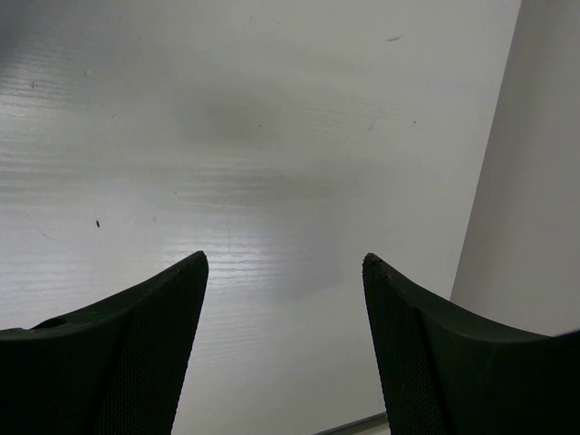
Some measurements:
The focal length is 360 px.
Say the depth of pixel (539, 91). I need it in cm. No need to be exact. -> 29
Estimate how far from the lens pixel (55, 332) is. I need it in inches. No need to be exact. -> 3
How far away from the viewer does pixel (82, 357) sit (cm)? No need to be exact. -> 6
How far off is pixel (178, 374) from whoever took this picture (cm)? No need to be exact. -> 11
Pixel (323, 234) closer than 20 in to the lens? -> yes
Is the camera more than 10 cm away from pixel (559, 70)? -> yes
